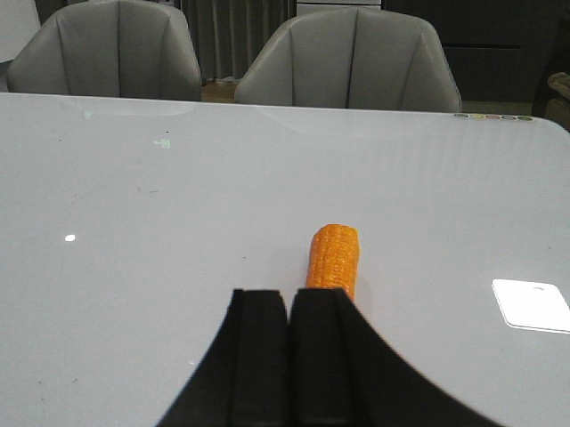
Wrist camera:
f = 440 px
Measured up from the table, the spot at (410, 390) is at nineteen centimetres.
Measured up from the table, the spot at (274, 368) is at eighteen centimetres.
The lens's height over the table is twenty-five centimetres.
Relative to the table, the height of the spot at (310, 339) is eighteen centimetres.
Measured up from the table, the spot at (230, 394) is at eighteen centimetres.
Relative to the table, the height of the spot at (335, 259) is four centimetres.
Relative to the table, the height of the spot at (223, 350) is eighteen centimetres.
